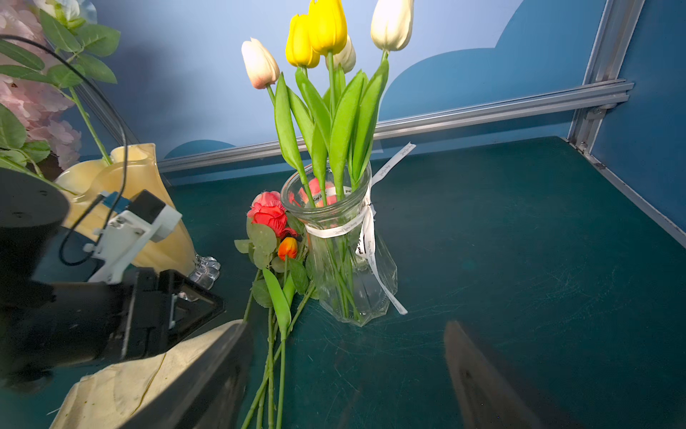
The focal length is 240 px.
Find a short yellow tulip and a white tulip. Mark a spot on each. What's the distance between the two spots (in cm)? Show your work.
Short yellow tulip: pixel (327, 24), depth ≈ 20.8 cm
White tulip: pixel (398, 15), depth ≈ 19.1 cm
Offset in the image plane ≈ 5.8 cm
Depth offset = 20.8 − 19.1 = 1.7 cm
Distance = √(offset in the image plane² + depth offset²) = √(5.8² + 1.7²) = 6.0 cm
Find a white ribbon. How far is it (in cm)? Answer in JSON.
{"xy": [365, 249], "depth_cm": 25.1}
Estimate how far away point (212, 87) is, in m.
0.61
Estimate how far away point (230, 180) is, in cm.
74.8
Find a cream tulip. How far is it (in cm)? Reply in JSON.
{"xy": [346, 57], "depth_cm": 23.6}
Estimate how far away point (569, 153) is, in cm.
46.8
